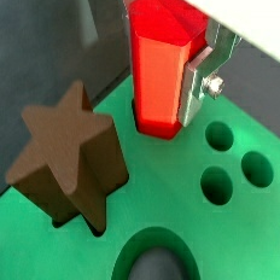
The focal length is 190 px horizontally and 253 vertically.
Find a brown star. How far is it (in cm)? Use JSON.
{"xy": [68, 153], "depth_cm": 9.6}
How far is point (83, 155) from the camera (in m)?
0.102
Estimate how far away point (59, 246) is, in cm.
12.4
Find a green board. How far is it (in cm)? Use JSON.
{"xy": [240, 122], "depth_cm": 15.6}
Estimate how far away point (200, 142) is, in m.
0.151
